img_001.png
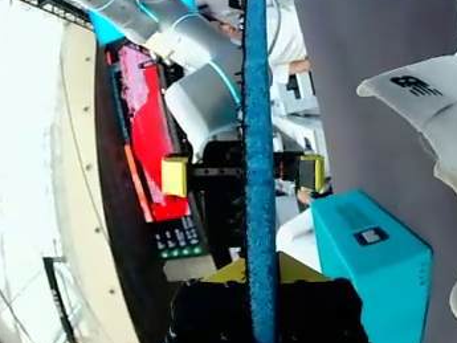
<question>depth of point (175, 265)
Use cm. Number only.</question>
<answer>733</answer>
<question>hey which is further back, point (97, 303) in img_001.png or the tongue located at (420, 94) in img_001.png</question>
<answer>point (97, 303) in img_001.png</answer>
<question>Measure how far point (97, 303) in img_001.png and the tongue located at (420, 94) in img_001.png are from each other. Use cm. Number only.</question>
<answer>640</answer>
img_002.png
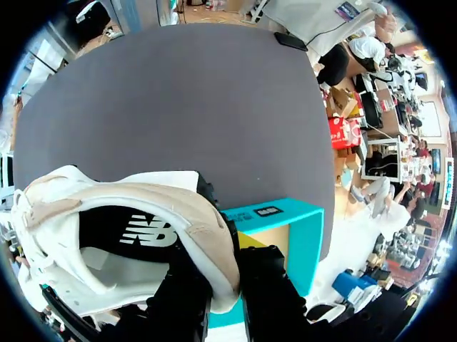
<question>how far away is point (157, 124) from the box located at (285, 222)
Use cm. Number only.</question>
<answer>36</answer>
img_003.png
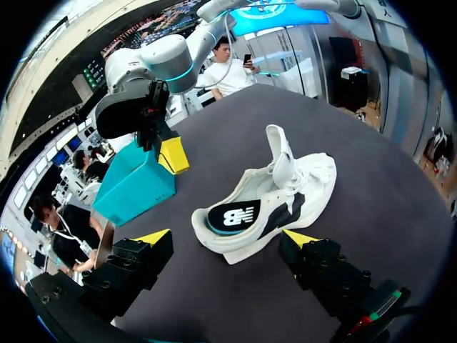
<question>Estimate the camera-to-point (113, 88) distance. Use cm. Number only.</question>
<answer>18</answer>
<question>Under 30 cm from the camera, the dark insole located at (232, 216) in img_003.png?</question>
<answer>yes</answer>
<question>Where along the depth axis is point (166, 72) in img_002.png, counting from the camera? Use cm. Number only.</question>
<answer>32</answer>
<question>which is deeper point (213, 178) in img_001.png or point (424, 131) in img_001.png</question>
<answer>point (213, 178) in img_001.png</answer>
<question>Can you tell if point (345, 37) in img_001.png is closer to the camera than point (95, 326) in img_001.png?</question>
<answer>yes</answer>
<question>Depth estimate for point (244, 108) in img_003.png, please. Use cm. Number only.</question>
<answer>67</answer>
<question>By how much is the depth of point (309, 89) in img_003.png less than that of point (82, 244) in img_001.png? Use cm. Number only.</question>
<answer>359</answer>
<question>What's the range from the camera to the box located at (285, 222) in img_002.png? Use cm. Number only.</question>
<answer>26</answer>
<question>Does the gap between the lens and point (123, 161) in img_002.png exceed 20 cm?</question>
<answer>yes</answer>
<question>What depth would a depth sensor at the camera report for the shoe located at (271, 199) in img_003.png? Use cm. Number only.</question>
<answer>19</answer>
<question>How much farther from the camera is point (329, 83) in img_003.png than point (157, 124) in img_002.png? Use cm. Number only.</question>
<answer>95</answer>
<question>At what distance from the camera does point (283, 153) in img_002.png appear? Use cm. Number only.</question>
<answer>40</answer>
